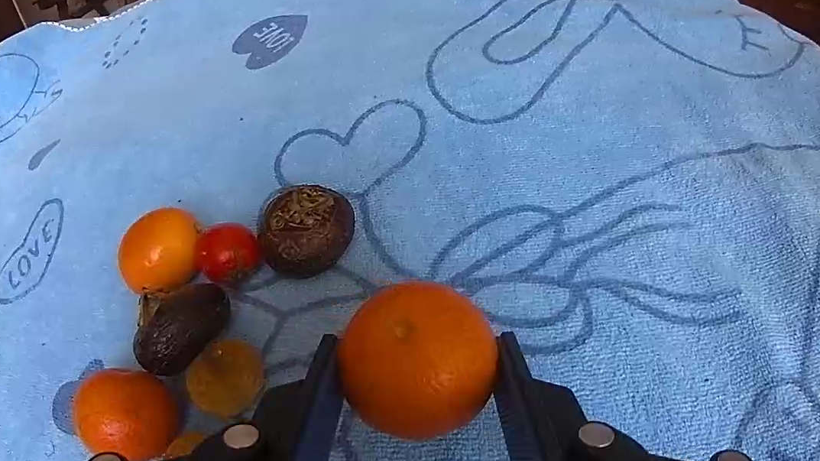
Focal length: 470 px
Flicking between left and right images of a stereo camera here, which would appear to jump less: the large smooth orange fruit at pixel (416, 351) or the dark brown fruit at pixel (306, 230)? the dark brown fruit
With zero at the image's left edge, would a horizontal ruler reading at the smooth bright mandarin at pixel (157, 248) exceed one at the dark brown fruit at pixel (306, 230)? no
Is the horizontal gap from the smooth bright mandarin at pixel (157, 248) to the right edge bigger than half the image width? yes
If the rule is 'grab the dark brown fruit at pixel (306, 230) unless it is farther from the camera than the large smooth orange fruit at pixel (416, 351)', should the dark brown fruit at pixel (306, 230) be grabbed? no
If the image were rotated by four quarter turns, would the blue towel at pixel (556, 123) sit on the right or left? right
